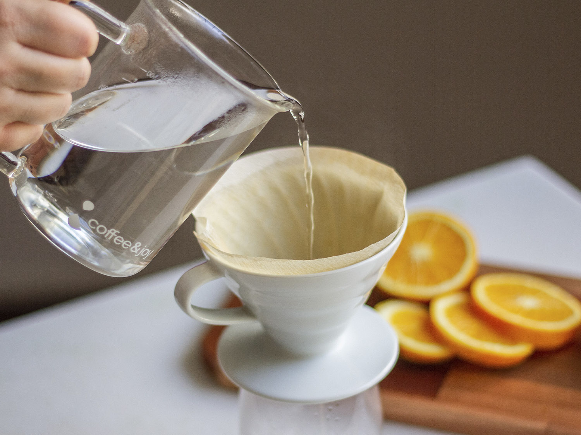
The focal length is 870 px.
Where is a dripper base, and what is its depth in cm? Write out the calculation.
Pixel: (310, 372)
Opposite edges: (223, 368), (397, 356)
Span in pixels = √((397 - 223)² + (368 - 356)²) = 174 px
True span ≈ 9.0 cm
Depth = focal length · true span / span in pixels = 870 · 9.0 / 174 = 45.0 cm
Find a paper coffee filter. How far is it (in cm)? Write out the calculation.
Pixel: (281, 213)
Opposite edges: (197, 223), (404, 199)
Span in pixels = √((404 - 197)² + (223 - 199)²) = 208 px
True span ≈ 11.5 cm
Depth = focal length · true span / span in pixels = 870 · 11.5 / 208 = 48.1 cm
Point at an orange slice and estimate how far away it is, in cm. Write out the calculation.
Pixel: (475, 333)
Opposite edges: (430, 302), (519, 362)
Span in pixels = √((519 - 430)² + (362 - 302)²) = 107 px
True span ≈ 7.1 cm
Depth = focal length · true span / span in pixels = 870 · 7.1 / 107 = 57.7 cm
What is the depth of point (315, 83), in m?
0.767
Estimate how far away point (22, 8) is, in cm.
37.1
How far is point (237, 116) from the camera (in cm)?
39.3
